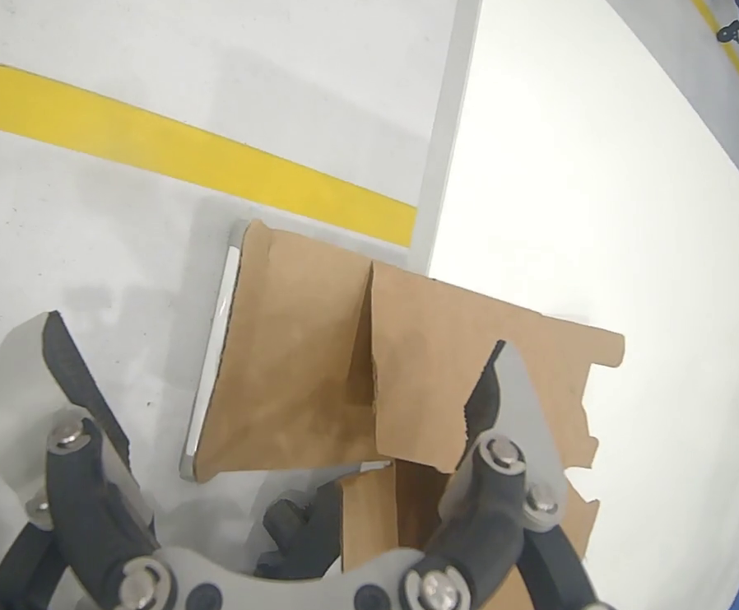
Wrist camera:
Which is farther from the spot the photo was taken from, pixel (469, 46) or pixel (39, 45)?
pixel (39, 45)
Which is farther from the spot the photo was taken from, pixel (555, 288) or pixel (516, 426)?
pixel (555, 288)
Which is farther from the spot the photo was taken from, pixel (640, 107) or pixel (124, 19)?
pixel (124, 19)
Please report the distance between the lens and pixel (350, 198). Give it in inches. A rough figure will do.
34
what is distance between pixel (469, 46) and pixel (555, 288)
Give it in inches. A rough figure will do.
5
